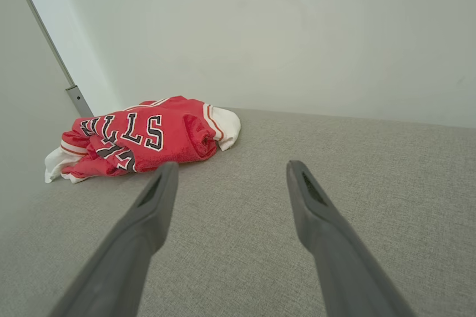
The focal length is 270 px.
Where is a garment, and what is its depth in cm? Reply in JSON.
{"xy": [142, 139], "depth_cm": 35.6}
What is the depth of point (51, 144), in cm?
104.4
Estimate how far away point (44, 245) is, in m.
0.316
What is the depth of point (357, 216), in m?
0.231
